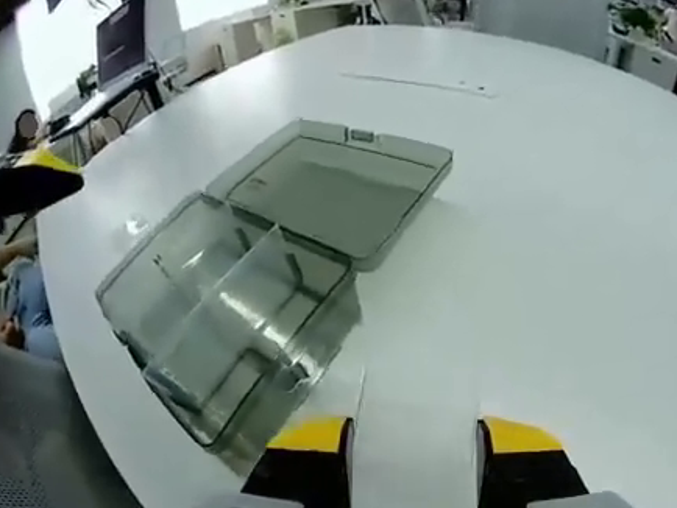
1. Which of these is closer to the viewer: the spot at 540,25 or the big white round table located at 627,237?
the big white round table located at 627,237
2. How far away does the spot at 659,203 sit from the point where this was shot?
~211 mm
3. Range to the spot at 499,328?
~171 mm
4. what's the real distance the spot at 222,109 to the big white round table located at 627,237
~616 mm
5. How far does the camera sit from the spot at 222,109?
~533 mm
